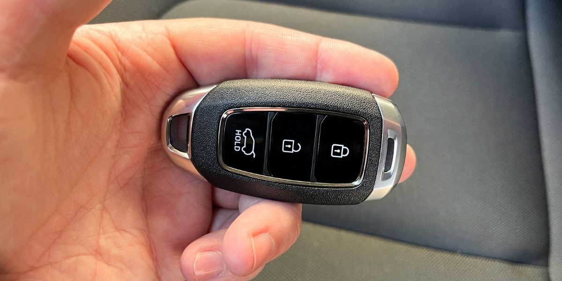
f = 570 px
I want the one farther from the camera, point (50, 104) or point (548, 144).
Answer: point (548, 144)
I want the one farther from the camera, point (380, 234) or the chrome trim near (292, 181).
Answer: point (380, 234)
What's the range from the camera to the car key fob near (288, 140), in cm?
Answer: around 18.6 cm
